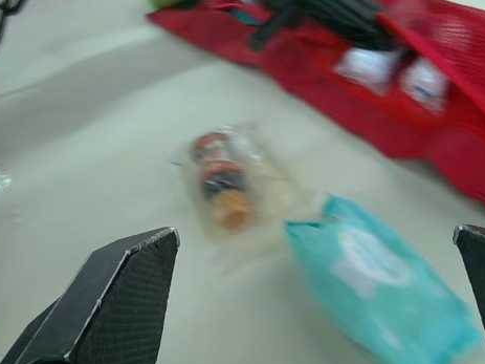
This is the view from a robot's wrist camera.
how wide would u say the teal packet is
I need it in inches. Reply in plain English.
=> Something like 2.0 in.
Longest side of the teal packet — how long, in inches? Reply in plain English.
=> I'd guess 3.6 in.
